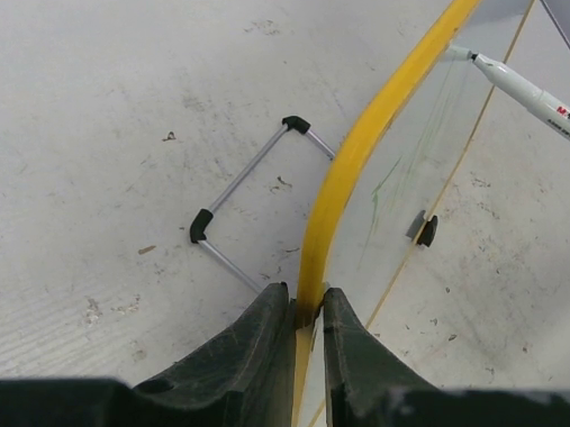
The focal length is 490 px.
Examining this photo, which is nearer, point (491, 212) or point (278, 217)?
point (278, 217)

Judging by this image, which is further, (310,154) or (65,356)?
(310,154)

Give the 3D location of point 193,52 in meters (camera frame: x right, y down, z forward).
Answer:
(-0.075, -0.135, 0.422)

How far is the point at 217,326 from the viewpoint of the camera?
0.345m

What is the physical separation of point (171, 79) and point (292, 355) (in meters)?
0.321

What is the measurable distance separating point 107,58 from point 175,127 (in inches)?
2.82

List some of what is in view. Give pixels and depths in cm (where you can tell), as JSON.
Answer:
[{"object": "wire stand", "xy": [201, 226]}, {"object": "marker", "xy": [535, 98], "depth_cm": 18.8}]

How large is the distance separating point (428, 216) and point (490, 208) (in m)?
0.093

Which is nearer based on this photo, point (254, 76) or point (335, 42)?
point (254, 76)

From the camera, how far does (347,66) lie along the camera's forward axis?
19.56 inches

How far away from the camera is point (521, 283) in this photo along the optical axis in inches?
19.51

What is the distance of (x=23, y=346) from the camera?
0.293m

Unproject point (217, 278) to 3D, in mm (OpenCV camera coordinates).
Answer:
(-48, 47, 358)

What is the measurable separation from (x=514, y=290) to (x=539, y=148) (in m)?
0.213

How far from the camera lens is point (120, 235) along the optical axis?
341mm

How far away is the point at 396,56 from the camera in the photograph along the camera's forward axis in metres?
0.536

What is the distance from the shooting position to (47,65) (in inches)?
14.35

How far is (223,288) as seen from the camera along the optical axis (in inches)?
14.07
